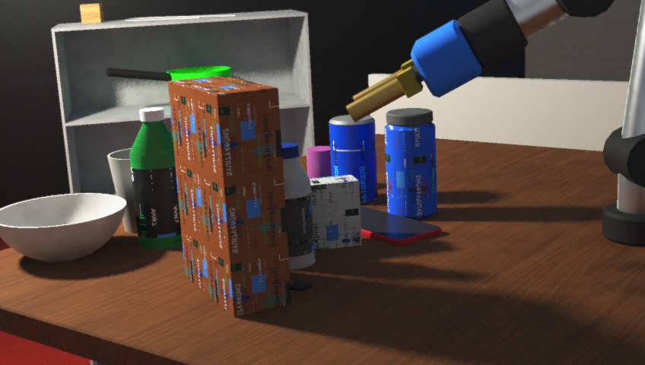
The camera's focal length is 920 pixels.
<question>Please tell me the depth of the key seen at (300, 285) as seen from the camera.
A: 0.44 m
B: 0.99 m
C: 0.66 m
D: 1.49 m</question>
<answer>B: 0.99 m</answer>
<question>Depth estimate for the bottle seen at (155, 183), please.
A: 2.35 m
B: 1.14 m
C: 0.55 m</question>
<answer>B: 1.14 m</answer>
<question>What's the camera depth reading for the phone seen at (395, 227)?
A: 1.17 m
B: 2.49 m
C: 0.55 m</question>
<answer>A: 1.17 m</answer>
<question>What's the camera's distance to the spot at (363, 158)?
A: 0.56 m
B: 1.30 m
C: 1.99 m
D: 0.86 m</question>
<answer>B: 1.30 m</answer>
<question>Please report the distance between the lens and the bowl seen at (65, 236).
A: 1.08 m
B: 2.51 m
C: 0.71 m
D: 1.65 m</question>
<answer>A: 1.08 m</answer>
